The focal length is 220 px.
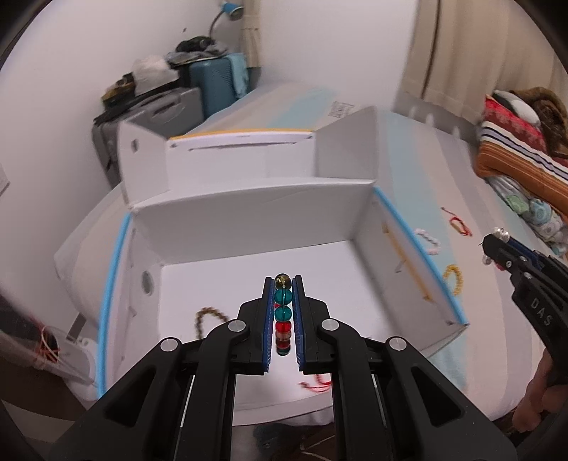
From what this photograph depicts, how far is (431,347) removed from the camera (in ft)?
0.61

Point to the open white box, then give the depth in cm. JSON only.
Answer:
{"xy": [248, 226], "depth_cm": 29.2}

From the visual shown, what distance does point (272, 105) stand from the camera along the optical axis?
0.85 meters

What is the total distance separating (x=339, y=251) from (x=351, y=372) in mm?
308

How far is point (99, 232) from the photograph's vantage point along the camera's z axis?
1.110 ft

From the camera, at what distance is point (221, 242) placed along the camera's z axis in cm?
30.0

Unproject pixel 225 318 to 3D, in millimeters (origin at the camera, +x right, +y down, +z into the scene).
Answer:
(-74, 112, 263)

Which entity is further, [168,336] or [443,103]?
[443,103]

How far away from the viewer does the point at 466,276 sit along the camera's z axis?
322 millimetres

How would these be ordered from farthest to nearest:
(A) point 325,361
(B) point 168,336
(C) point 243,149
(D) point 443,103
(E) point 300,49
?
(E) point 300,49, (D) point 443,103, (C) point 243,149, (B) point 168,336, (A) point 325,361

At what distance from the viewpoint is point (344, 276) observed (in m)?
0.32

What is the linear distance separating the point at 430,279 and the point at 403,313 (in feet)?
0.25

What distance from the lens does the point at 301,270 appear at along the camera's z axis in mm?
323

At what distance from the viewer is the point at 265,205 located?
27.4 cm

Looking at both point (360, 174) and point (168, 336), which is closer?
point (168, 336)

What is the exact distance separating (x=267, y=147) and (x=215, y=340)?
0.45 metres

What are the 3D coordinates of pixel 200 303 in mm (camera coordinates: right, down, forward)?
(-112, 96, 274)

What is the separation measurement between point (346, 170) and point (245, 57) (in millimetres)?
1032
